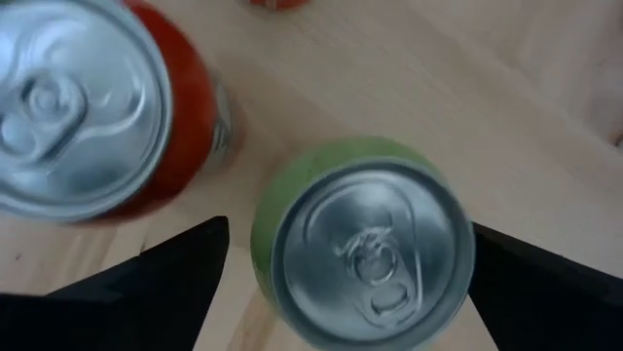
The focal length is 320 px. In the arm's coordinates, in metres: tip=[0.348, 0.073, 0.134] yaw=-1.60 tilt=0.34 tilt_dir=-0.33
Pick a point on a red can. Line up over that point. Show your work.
Red can: pixel (84, 107)
Going straight down, the gripper lands at: (343, 233)
Offset right in the picture ≈ -0.064 m
Offset up in the picture ≈ 0.036 m
Picture right, in the arm's axes = (cos(yaw), sin(yaw)) = (cos(-1.60), sin(-1.60)) = (-0.029, -1.000)
Picture up, in the arm's axes = (-sin(yaw), cos(yaw)) = (1.000, -0.029)
Move = offset right × picture right + offset up × picture up = -0.064 × (-0.029, -1.000) + 0.036 × (1.000, -0.029) = (0.038, 0.063) m
New position = tip + move = (0.348, 0.073) + (0.038, 0.063) = (0.386, 0.136) m
Distance to move = √(0.038² + 0.063²) = 0.074 m
Lined up to begin with (within 0.02 m)? 0.074 ≥ 0.02, so no
